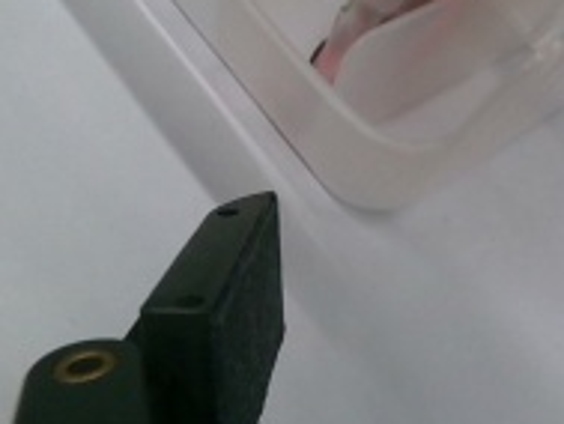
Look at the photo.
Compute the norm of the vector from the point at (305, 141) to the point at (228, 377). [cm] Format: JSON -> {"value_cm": 13.7}
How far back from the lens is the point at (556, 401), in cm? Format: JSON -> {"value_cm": 20.0}
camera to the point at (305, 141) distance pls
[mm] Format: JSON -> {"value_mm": 206}
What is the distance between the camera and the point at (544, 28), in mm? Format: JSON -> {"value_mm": 258}
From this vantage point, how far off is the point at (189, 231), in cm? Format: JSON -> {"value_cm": 20.9}
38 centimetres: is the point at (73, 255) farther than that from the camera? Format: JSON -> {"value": false}
